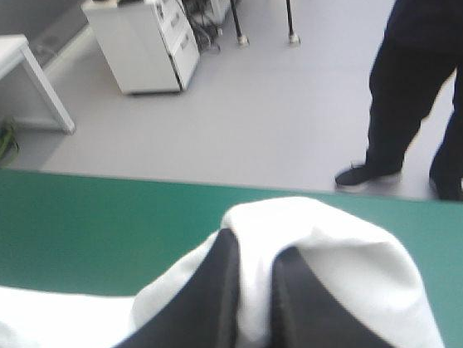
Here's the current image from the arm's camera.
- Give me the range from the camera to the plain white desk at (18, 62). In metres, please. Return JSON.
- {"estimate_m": 1.99}
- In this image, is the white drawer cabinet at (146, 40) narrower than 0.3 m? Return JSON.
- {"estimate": false}
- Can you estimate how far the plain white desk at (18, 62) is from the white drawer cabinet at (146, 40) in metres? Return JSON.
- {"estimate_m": 0.63}
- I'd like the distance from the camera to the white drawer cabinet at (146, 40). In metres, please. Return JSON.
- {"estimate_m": 2.24}
